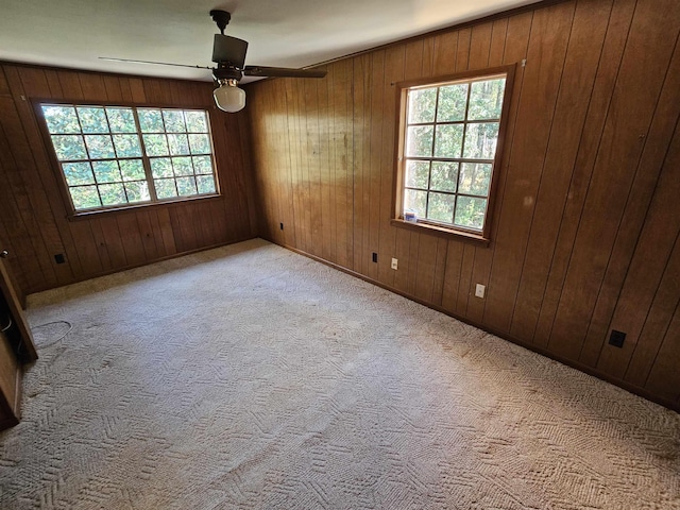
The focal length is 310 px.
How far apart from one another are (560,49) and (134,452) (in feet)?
10.8

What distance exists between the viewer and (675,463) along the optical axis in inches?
58.9

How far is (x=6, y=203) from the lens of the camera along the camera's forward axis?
3064mm

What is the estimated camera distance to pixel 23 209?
3.16 meters

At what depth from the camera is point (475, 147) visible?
232 cm

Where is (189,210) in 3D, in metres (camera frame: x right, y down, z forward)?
(-2.14, -0.63, 4.35)

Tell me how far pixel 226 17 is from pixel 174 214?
296cm

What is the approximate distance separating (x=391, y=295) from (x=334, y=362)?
45.5 inches

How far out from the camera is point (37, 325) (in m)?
2.75

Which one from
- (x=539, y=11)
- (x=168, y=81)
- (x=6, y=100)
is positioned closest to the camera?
(x=539, y=11)

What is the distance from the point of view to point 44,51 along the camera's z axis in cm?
257

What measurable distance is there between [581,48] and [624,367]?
1944 millimetres

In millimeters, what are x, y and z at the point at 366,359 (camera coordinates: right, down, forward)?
(194, 781, 2281)

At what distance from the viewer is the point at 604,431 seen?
1.67 meters

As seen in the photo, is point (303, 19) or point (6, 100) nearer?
point (303, 19)

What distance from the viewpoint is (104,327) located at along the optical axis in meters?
2.72

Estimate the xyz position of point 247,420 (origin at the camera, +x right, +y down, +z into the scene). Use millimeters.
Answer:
(-548, 974, 1801)

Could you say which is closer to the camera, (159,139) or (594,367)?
(594,367)

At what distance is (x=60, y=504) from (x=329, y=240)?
3.00 m

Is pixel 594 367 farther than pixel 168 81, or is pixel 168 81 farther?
pixel 168 81

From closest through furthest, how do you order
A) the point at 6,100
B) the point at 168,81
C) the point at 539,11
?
the point at 539,11 → the point at 6,100 → the point at 168,81

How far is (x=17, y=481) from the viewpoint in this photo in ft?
4.87

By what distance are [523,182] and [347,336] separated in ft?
5.72
